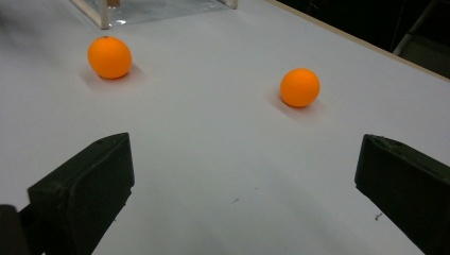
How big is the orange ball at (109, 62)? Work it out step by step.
Physical size ≈ 3.9 cm
Endpoints: (109, 36), (109, 78)
Size in the image = 78 − 36 = 42 px
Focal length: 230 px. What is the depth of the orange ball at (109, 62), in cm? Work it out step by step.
Distance from the camera = focal length × physical size ÷ size in the image = 230 × 3.9 ÷ 42 = 21.4 cm
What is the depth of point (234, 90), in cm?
25.3
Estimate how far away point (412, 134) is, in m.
0.245
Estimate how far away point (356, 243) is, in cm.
15.3
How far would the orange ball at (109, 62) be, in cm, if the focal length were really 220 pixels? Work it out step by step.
Distance from the camera = focal length × physical size ÷ size in the image = 220 × 3.9 ÷ 42 = 20.4 cm
